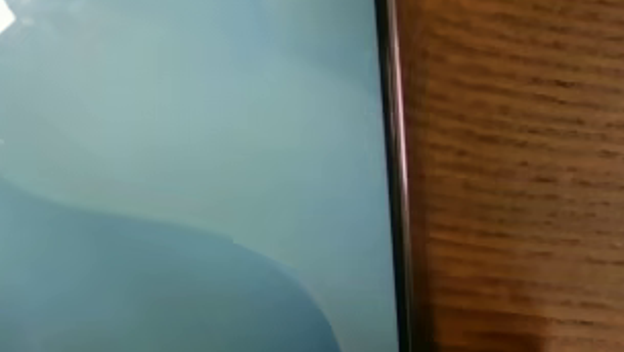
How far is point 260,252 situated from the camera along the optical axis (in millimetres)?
92

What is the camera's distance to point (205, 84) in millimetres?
84

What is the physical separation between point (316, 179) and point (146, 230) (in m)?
0.024

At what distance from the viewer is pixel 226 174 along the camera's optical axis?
0.290 feet

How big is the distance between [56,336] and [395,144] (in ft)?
0.179

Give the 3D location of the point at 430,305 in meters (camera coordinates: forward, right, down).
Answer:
(0.099, 0.017, 0.019)

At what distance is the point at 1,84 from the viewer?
81 mm

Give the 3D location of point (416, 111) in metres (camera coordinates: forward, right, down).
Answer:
(0.091, 0.014, -0.009)

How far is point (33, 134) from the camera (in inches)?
3.27

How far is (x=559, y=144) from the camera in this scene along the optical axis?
95 mm

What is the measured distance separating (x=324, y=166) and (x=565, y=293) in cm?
4.1

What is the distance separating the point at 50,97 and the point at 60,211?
0.051 feet

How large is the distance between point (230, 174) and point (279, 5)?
2.3 centimetres

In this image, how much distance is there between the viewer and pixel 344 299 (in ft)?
0.316

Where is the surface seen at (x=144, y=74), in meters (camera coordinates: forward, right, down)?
(0.083, -0.022, -0.013)

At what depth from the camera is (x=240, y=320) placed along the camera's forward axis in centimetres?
9.5

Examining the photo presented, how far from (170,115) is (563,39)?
5.2cm

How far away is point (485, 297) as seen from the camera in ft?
0.328
